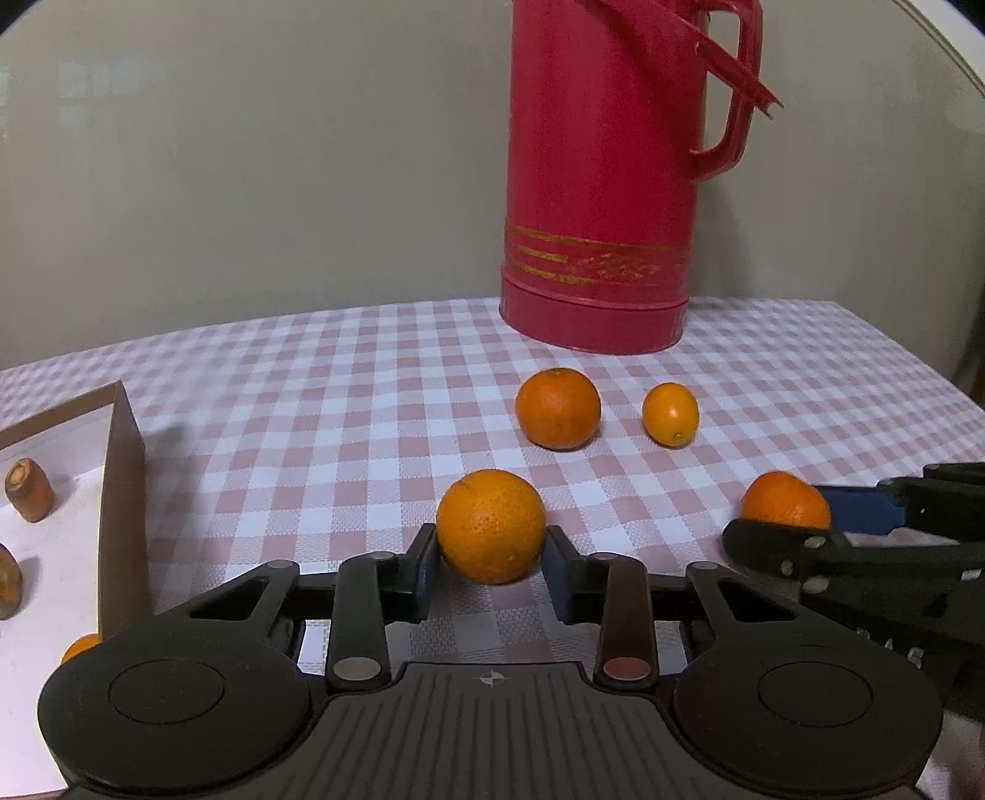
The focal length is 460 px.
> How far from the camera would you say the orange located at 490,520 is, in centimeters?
13.5 centimeters.
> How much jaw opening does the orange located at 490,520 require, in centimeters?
3.4 centimeters.
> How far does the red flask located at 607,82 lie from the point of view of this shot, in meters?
0.216 meters.
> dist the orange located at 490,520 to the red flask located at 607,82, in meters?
0.259 meters.
